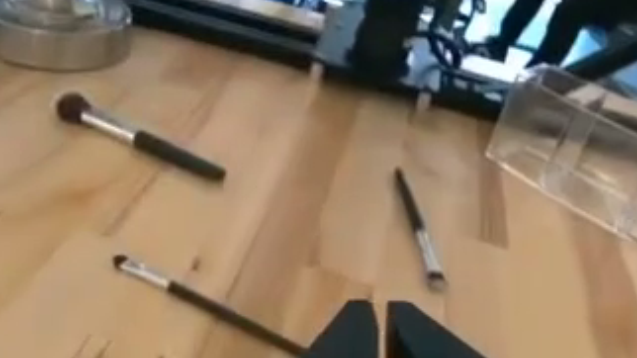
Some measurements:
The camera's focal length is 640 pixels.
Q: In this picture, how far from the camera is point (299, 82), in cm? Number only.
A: 62.6
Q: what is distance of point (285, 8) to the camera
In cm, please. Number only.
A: 77.1
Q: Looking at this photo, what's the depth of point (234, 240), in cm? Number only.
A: 39.7
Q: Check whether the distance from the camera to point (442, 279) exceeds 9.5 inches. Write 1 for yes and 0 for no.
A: 1
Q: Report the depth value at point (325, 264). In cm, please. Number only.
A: 39.4
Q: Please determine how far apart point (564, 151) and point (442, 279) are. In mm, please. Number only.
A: 202
